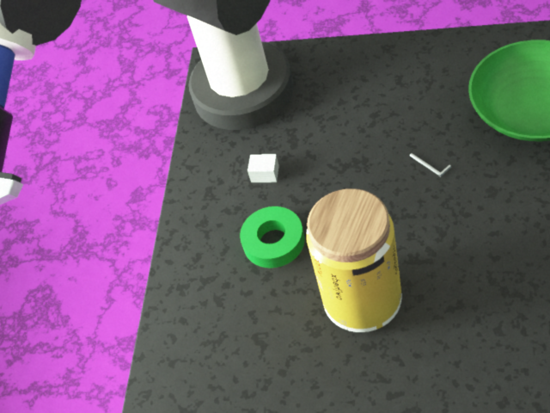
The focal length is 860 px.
> How much further from the lens than the jar near (355, 259) is the bowl near (538, 89)?
A: 25cm
B: 46cm
A
> What's the distance to the spot at pixel (485, 36) from the camera position?
A: 159cm
B: 110cm
B
> distance camera the block near (263, 168)
A: 33cm
B: 175cm
C: 100cm
D: 58cm
C
> depth from camera for the spot at pixel (497, 119)
A: 205cm
B: 100cm
C: 49cm
B
> Is the spot at pixel (19, 17) in front of the spot at pixel (282, 16), as seen from the camera?
A: No
B: Yes
B
> Which is nearer to us in this shot, the spot at pixel (282, 280) or the spot at pixel (494, 43)?
A: the spot at pixel (494, 43)
B: the spot at pixel (282, 280)
B
> How far is the spot at pixel (503, 292) from where the picture was taken?
A: 138cm
B: 88cm
B
